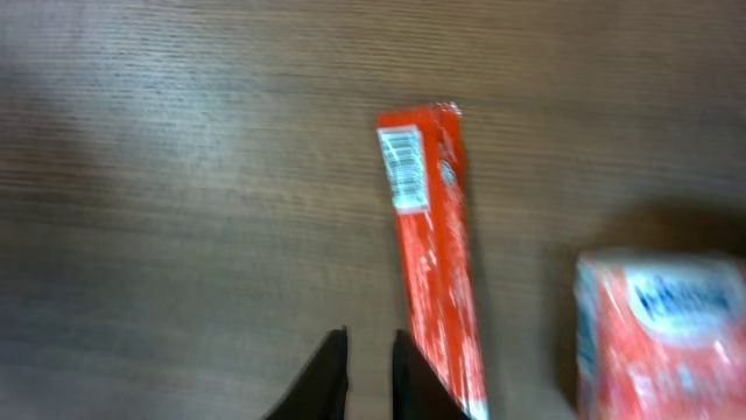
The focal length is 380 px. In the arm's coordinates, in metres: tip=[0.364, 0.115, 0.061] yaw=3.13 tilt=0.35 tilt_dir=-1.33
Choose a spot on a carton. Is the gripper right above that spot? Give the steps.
Carton: at (659, 340)
Where the gripper would land: (384, 274)
Gap right in the picture ≈ 0.095 m
Gap up in the picture ≈ -0.011 m
Picture right, in the arm's axes = (cos(yaw), sin(yaw)) = (cos(3.13), sin(3.13)) = (-1.000, 0.012)
Picture up, in the arm's axes = (-sin(yaw), cos(yaw)) = (-0.012, -1.000)
Move = gap right * picture right + gap up * picture up = 0.095 * (-1.000, 0.012) + (-0.011) * (-0.012, -1.000) = (-0.095, 0.012) m
New position = tip + move = (0.364, 0.115) + (-0.095, 0.012) = (0.269, 0.127) m
Distance to move = sqrt((-0.095)^2 + 0.012^2) = 0.096 m
Lined up (within 0.02 m)? 0.096 >= 0.02, so no
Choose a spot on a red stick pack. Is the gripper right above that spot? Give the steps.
Red stick pack: at (437, 268)
Where the gripper would land: (384, 274)
Gap right in the picture ≈ 0.021 m
Gap up in the picture ≈ 0.009 m
Picture right, in the arm's axes = (cos(yaw), sin(yaw)) = (cos(3.13), sin(3.13)) = (-1.000, 0.012)
Picture up, in the arm's axes = (-sin(yaw), cos(yaw)) = (-0.012, -1.000)
Move = gap right * picture right + gap up * picture up = 0.021 * (-1.000, 0.012) + 0.009 * (-0.012, -1.000) = (-0.021, -0.009) m
New position = tip + move = (0.364, 0.115) + (-0.021, -0.009) = (0.343, 0.106) m
Distance to move = sqrt((-0.021)^2 + (-0.009)^2) = 0.023 m
Lined up (within 0.02 m)? 0.023 >= 0.02, so no
